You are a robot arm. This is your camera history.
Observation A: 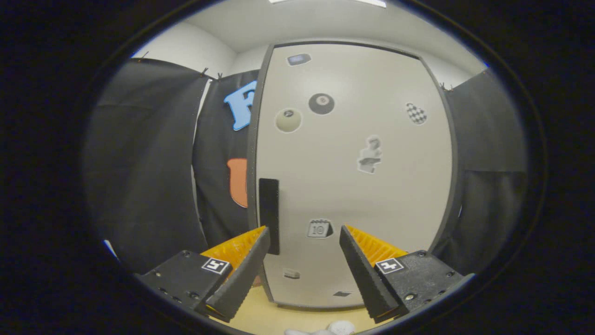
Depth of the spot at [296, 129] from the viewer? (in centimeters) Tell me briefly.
Somewhere near 24.3 centimetres.
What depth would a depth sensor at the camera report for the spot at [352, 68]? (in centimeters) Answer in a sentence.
Its depth is about 21.6 centimetres.
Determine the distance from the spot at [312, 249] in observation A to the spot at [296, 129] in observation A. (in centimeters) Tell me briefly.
About 25.7 centimetres apart.
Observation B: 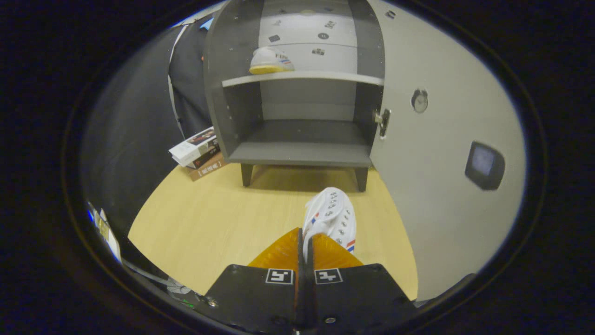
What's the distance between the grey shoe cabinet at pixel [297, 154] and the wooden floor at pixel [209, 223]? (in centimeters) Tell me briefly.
Just about 30.2 centimetres.
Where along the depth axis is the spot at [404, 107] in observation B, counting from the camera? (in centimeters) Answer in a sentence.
The spot at [404, 107] in observation B sits about 15.1 centimetres away.
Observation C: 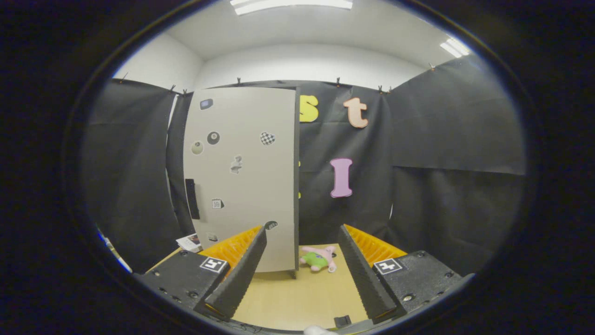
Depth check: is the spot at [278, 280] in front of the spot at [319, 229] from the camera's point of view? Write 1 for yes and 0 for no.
1
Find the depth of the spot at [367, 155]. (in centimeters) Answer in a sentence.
Its depth is about 104.6 centimetres.
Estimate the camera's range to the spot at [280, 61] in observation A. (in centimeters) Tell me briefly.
Estimated at 23.9 centimetres.
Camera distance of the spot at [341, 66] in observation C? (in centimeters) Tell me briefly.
Roughly 103.1 centimetres from the viewpoint.
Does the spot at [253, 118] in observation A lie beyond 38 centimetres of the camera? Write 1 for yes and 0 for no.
0
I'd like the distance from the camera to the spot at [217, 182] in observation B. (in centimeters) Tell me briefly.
43.9 centimetres.
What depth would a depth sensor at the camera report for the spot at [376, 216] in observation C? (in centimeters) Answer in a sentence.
The depth is 104.9 centimetres.
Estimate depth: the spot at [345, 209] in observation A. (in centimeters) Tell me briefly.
Somewhere near 23.5 centimetres.
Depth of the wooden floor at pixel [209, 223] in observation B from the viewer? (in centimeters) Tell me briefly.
Around 30.4 centimetres.
